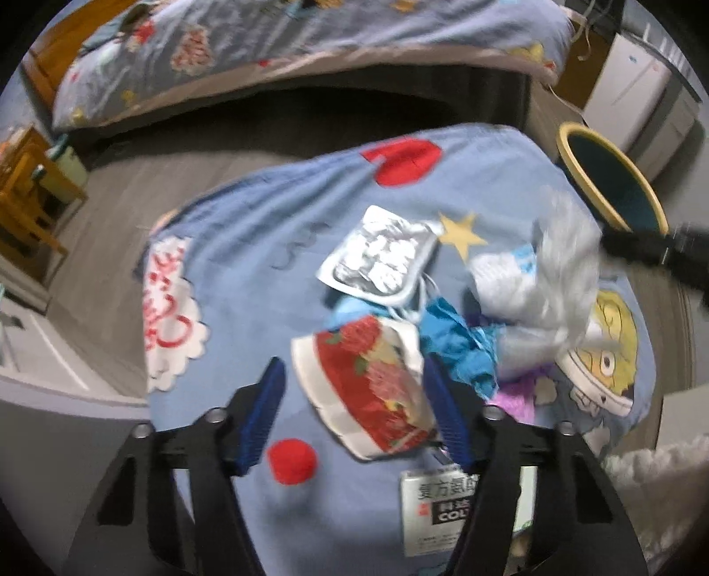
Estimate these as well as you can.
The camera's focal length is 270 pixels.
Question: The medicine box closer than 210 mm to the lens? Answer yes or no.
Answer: yes

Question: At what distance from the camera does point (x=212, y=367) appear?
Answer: I'd estimate 190 mm.

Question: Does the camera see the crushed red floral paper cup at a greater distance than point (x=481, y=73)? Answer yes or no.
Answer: no

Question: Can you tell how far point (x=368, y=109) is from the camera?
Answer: That's 666 mm.

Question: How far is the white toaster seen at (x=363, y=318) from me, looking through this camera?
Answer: I'd need a view that shows the white toaster, and this one doesn't.

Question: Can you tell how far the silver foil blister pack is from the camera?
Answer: Roughly 197 mm from the viewpoint.

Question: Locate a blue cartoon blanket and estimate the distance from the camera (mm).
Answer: (x=248, y=283), 218 mm

